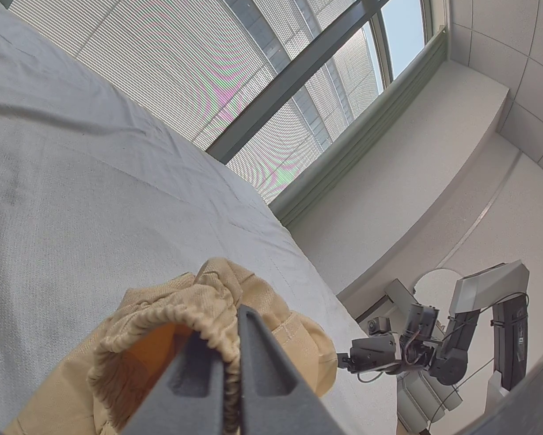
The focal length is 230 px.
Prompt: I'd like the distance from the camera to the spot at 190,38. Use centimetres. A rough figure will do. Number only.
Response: 87

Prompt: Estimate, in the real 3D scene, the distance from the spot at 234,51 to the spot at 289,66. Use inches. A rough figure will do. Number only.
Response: 16

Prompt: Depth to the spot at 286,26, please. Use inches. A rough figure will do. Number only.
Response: 44

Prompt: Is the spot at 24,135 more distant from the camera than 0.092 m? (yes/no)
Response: yes

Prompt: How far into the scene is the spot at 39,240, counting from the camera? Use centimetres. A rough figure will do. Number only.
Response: 15

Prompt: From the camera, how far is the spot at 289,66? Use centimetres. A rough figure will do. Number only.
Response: 131

